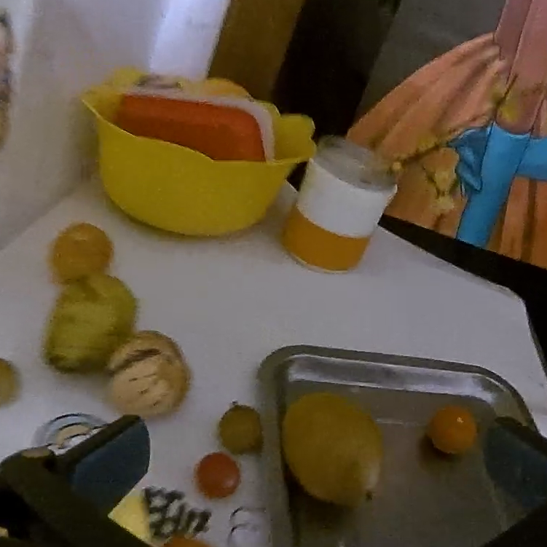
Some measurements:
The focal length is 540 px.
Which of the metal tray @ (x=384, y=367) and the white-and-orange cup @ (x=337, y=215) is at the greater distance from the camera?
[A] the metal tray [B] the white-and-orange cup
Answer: [B] the white-and-orange cup
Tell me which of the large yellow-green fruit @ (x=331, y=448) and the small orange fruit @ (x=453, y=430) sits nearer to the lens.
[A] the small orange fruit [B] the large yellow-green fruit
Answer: [B] the large yellow-green fruit
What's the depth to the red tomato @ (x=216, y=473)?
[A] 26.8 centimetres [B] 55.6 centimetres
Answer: [A] 26.8 centimetres
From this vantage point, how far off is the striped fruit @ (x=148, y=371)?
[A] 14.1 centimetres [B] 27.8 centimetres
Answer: [B] 27.8 centimetres
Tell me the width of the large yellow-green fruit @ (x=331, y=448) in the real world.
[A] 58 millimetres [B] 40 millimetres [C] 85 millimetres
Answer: [A] 58 millimetres
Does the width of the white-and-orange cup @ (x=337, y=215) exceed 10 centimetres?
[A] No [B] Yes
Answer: [A] No
